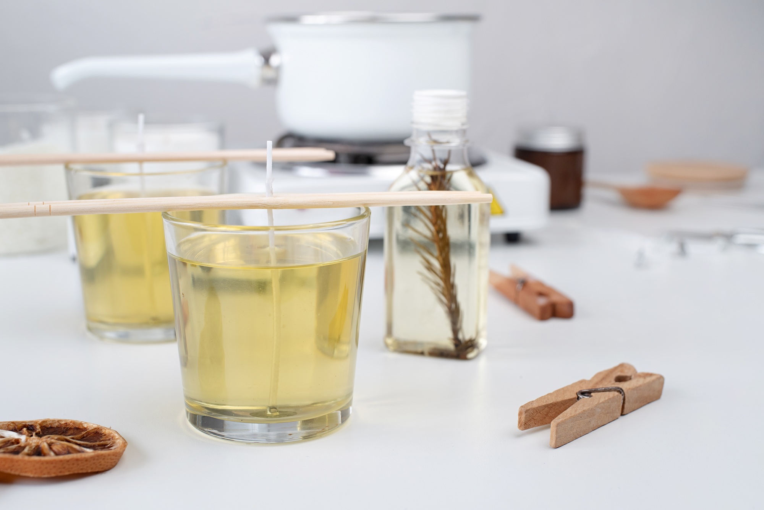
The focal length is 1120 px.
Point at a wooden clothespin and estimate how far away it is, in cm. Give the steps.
Location: (590, 403)
Opposite edges: (517, 427), (662, 378)
Size in pixels = √((662 - 517)² + (427 - 378)²) = 153 px
True size ≈ 6.5 cm
Distance = focal length · true size / size in pixels = 1120 · 6.5 / 153 = 47.6 cm
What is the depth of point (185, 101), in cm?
99.6
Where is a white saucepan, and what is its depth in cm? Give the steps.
Location: (323, 70)
Opposite edges: (51, 76), (466, 64)
Size in pixels = √((466 - 51)² + (76 - 64)²) = 415 px
True size ≈ 27.2 cm
Distance = focal length · true size / size in pixels = 1120 · 27.2 / 415 = 73.4 cm
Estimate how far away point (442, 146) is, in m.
0.53
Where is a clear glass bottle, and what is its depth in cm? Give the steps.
Location: (437, 241)
Opposite edges: (437, 354), (439, 92)
Size in pixels = √((439 - 437)² + (354 - 92)²) = 262 px
True size ≈ 12.5 cm
Distance = focal length · true size / size in pixels = 1120 · 12.5 / 262 = 53.4 cm
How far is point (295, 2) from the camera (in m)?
0.99
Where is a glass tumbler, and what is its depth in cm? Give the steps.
Location: (266, 320)
Opposite edges: (262, 442), (275, 212)
Size in pixels = √((275 - 262)² + (442 - 212)²) = 230 px
True size ≈ 9.3 cm
Distance = focal length · true size / size in pixels = 1120 · 9.3 / 230 = 45.3 cm
